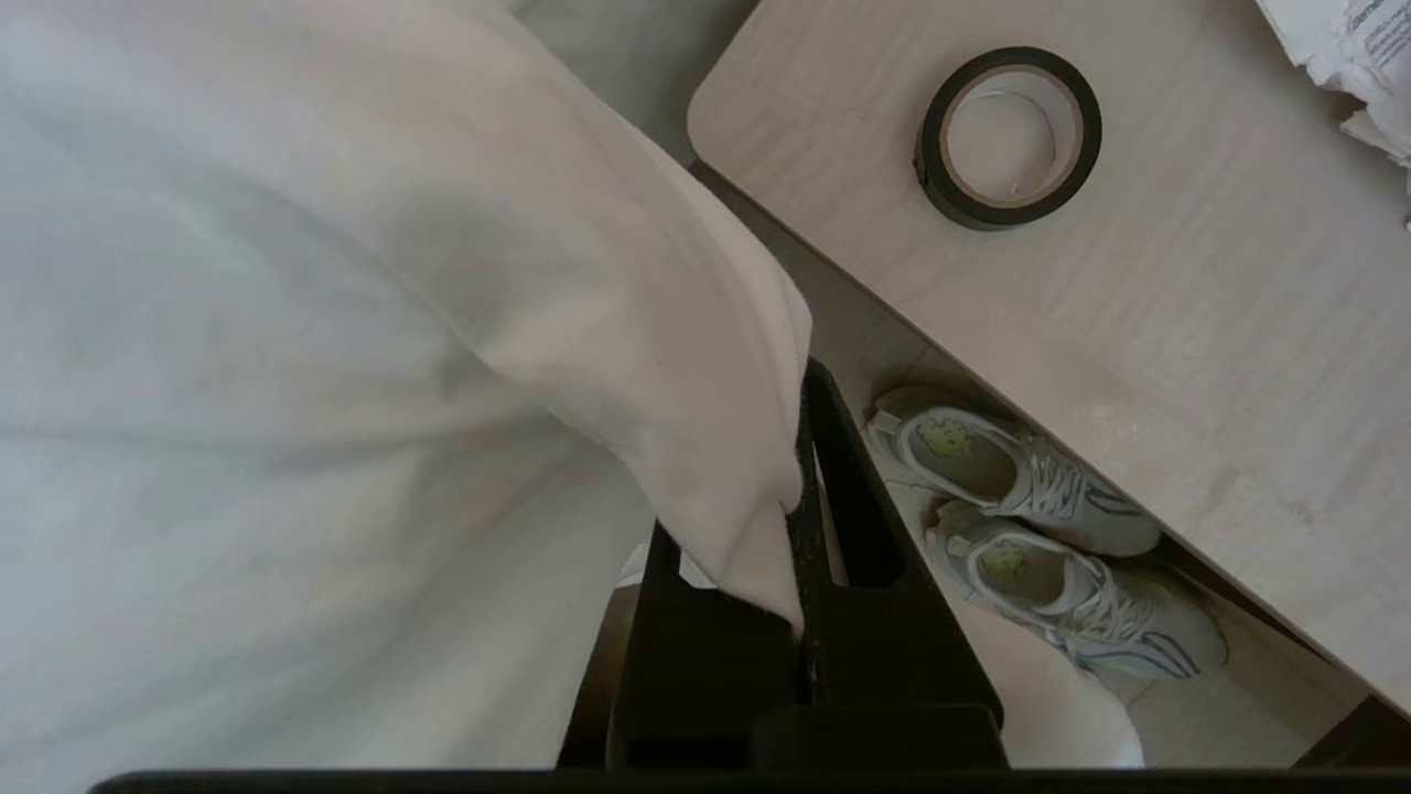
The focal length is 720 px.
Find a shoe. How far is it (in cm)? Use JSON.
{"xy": [977, 455], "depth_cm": 78.4}
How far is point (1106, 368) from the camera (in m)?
0.28
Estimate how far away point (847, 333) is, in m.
0.86
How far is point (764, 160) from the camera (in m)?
0.28
